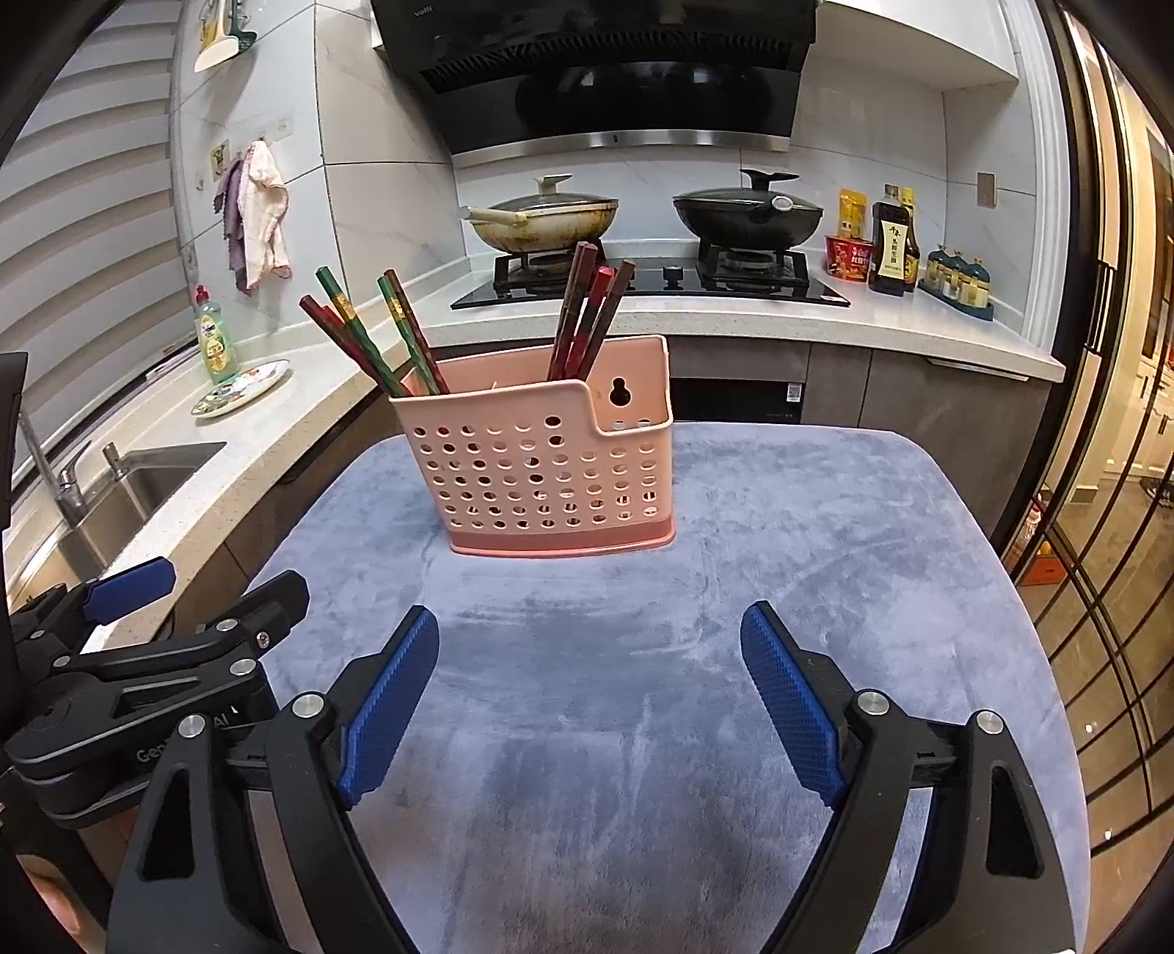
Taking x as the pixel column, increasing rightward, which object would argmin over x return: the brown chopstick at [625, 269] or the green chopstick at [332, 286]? the green chopstick
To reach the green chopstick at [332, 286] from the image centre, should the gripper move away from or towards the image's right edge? away from
